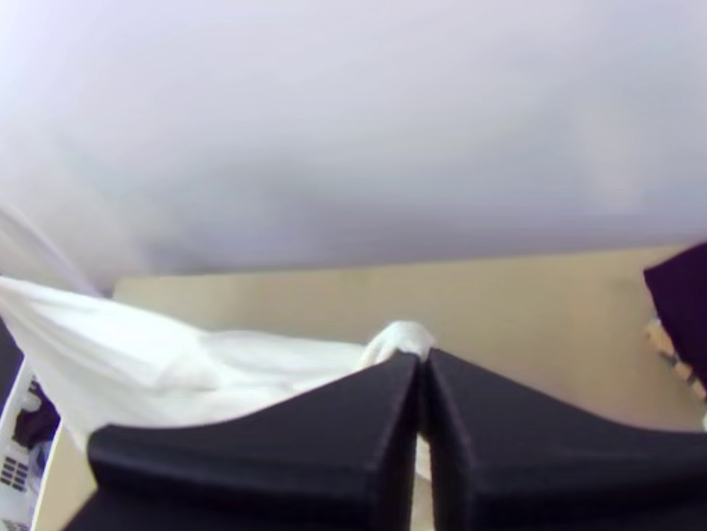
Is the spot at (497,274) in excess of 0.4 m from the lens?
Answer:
yep
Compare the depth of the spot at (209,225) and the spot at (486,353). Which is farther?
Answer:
the spot at (209,225)
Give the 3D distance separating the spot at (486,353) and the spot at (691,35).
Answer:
around 0.350 m
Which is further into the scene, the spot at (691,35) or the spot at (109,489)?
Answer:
the spot at (691,35)
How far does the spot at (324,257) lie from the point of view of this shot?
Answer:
around 0.767 m
